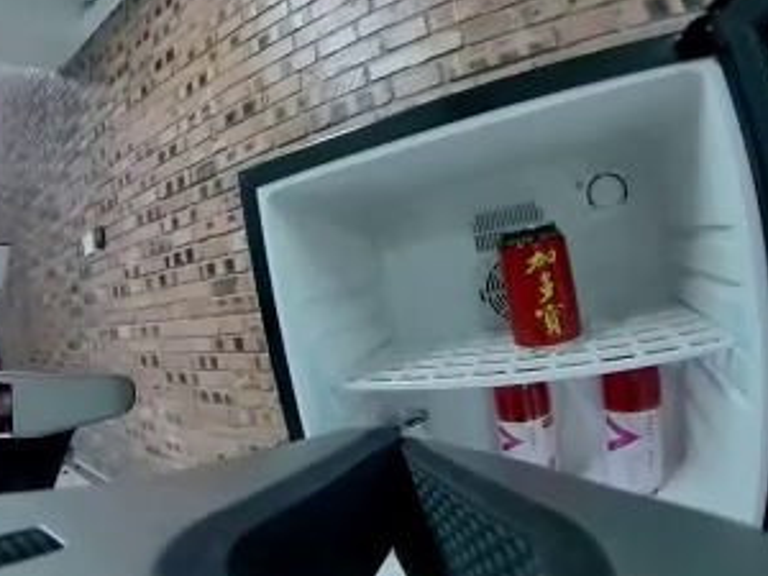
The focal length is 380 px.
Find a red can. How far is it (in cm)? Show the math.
Position in the image: (541, 288)
Endpoints: (507, 292), (573, 281)
Size in pixels = √((573 − 507)² + (292 − 281)²) = 67 px
Real size ≈ 6.1 cm
Distance = focal length × real size / size in pixels = 380 × 6.1 / 67 = 34.6 cm
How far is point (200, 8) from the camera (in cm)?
107.7
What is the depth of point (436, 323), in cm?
50.3
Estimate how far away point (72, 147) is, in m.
1.485
